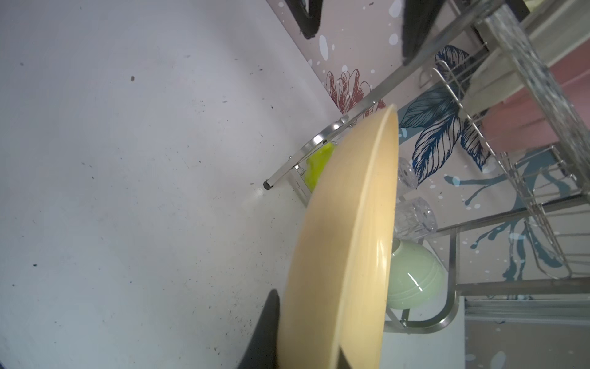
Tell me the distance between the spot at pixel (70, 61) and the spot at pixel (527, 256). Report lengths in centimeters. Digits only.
104.2
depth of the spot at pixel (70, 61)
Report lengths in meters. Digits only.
0.268
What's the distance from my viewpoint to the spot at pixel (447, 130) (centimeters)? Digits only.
56.2
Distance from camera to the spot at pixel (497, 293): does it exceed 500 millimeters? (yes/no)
no
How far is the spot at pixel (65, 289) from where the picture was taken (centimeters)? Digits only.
19.6
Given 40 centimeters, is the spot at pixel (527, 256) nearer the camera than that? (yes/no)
no
